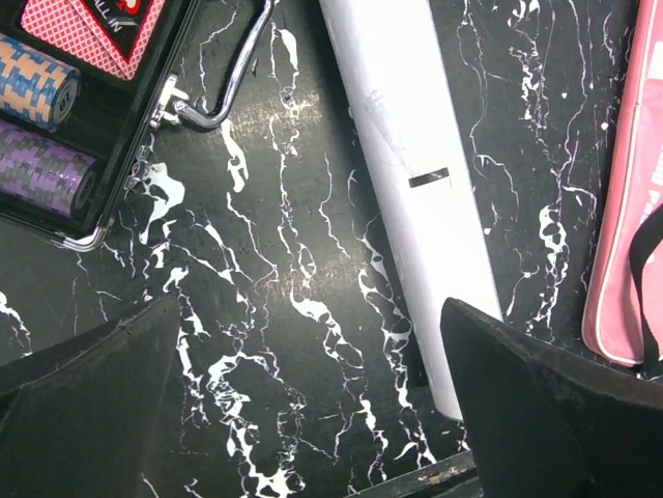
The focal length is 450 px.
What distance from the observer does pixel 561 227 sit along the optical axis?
0.393 m

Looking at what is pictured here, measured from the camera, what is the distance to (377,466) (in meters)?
0.388

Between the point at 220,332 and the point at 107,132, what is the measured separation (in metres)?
0.157

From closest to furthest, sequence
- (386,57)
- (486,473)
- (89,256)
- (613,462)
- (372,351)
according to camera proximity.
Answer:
(613,462) < (486,473) < (386,57) < (89,256) < (372,351)

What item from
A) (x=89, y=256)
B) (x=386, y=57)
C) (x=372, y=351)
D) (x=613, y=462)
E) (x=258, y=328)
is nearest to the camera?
(x=613, y=462)

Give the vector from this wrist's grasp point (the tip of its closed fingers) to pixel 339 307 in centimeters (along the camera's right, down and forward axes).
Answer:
(1.4, 2.7, 20.4)

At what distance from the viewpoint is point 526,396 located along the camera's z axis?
91 millimetres

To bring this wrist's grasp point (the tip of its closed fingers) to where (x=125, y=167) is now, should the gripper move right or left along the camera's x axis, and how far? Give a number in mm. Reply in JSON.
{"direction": "left", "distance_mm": 114}

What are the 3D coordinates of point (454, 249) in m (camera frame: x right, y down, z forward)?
(0.081, 0.000, 0.302)

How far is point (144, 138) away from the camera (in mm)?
264

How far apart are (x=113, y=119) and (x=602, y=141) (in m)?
0.383

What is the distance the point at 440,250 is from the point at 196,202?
17.0 cm

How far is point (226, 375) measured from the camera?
33.8 cm

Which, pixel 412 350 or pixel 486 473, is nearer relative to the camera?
pixel 486 473

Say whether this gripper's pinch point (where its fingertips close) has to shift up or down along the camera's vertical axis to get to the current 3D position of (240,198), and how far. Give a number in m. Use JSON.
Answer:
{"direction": "up", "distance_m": 0.055}

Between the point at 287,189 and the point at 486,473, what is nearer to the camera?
the point at 486,473

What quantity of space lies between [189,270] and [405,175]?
0.164m

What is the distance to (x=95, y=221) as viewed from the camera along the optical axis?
0.858 feet

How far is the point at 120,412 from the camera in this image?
10.4 centimetres

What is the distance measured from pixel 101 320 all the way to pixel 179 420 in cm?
9.7

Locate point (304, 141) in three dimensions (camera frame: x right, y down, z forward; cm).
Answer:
(-2.0, -7.7, 32.3)

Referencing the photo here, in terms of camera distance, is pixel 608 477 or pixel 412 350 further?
pixel 412 350

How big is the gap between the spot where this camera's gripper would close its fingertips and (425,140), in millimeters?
171

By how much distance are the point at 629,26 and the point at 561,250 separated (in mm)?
190

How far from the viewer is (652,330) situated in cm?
41.3

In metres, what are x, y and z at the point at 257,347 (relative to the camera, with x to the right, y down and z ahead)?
(-0.057, 0.075, 0.341)

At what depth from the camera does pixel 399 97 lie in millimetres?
276
